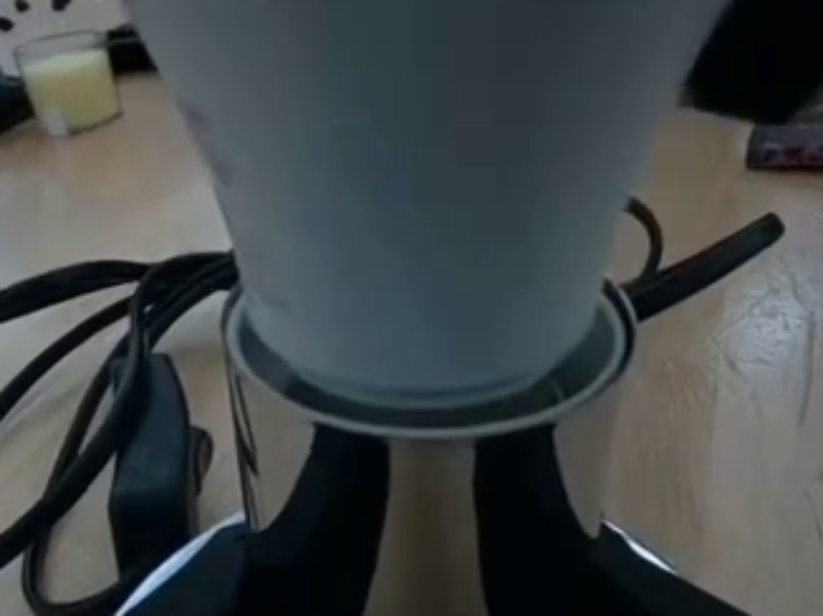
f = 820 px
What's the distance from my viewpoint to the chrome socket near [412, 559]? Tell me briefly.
Around 81 millimeters.
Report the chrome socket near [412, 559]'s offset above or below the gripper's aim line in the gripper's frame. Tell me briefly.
Target offset 15 millimeters up.
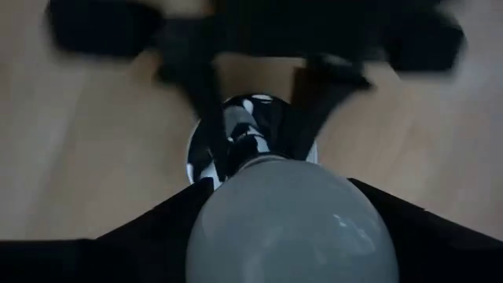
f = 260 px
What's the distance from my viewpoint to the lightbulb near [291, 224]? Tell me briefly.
Around 64 millimeters.
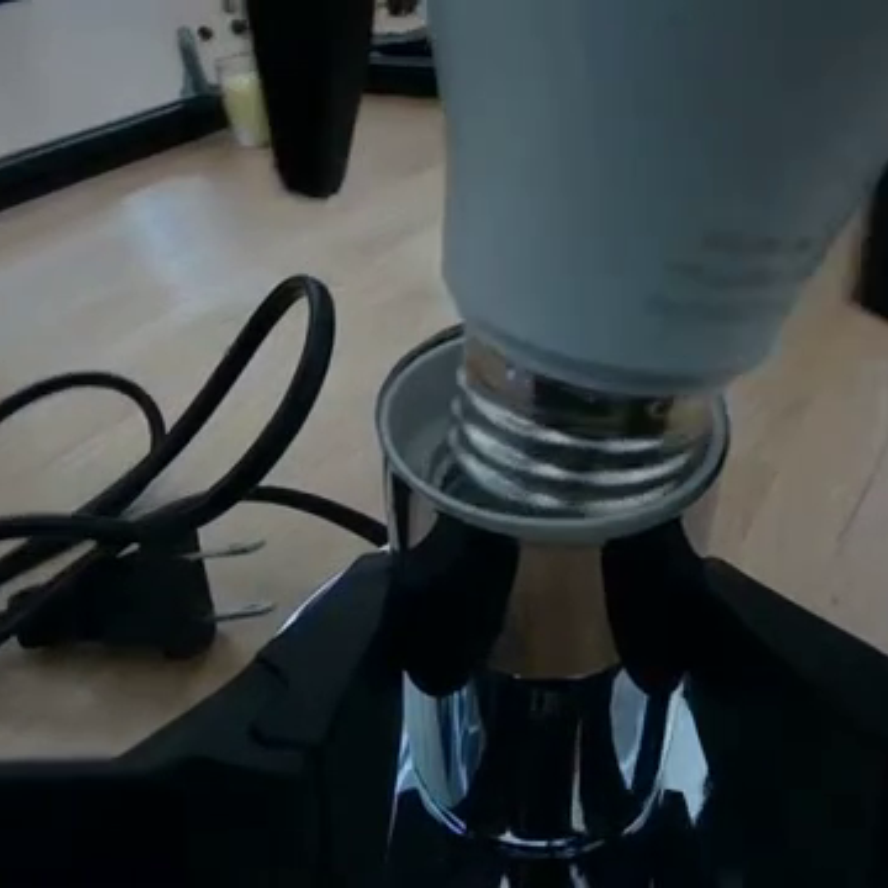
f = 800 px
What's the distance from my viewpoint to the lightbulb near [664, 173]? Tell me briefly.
Around 60 millimeters.
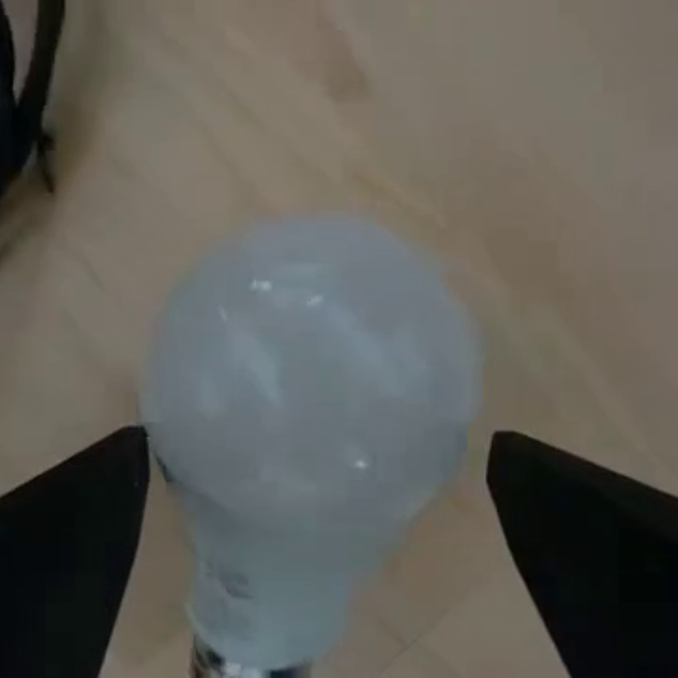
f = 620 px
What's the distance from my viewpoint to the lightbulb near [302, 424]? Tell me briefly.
Around 107 millimeters.
